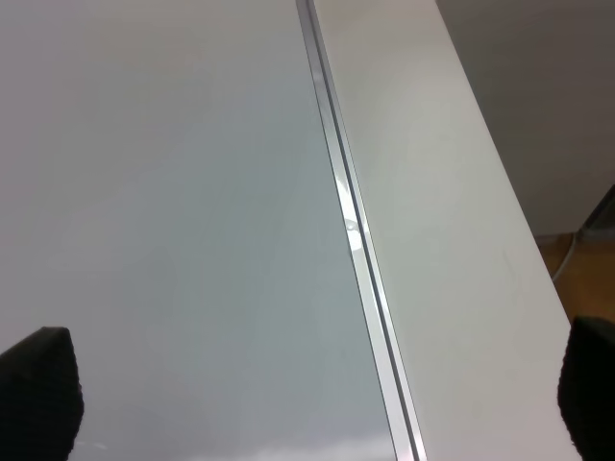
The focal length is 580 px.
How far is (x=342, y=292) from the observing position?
1.349 ft

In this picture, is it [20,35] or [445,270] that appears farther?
[20,35]

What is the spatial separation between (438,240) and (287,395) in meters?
0.167

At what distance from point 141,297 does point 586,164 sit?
0.967 m

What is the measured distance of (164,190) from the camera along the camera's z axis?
459 mm

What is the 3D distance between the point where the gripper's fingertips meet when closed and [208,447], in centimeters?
24.7

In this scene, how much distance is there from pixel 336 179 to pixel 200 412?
0.705ft

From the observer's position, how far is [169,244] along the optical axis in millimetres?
427

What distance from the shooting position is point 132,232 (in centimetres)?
43.1

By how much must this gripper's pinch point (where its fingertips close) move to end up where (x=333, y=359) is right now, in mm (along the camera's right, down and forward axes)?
(13, 53, 259)

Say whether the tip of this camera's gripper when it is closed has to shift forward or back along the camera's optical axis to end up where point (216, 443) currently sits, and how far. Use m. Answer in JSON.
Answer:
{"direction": "forward", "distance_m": 0.221}

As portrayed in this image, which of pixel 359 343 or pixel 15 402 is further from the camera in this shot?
pixel 359 343

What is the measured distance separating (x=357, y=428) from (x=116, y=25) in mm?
458

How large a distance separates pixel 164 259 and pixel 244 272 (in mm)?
58

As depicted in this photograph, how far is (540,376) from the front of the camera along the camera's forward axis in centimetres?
38.1

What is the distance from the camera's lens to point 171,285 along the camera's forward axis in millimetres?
406

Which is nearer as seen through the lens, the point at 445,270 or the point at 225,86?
the point at 445,270

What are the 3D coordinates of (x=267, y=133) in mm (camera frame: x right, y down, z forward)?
(-36, -85, 506)

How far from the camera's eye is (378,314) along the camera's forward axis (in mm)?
402

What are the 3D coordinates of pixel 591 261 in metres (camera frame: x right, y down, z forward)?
(0.666, 0.072, 1.397)

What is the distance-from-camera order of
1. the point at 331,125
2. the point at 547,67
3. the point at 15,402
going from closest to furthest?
the point at 15,402, the point at 331,125, the point at 547,67

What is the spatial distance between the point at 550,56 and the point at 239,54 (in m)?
0.511

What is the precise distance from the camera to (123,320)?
387 millimetres

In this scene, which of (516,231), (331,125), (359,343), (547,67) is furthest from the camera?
(547,67)

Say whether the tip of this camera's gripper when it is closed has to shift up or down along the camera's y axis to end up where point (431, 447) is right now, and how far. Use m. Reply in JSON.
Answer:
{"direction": "down", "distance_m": 0.098}

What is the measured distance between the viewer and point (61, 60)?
54.9 cm

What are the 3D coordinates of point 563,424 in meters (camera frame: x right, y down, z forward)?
(0.156, 0.119, 0.364)
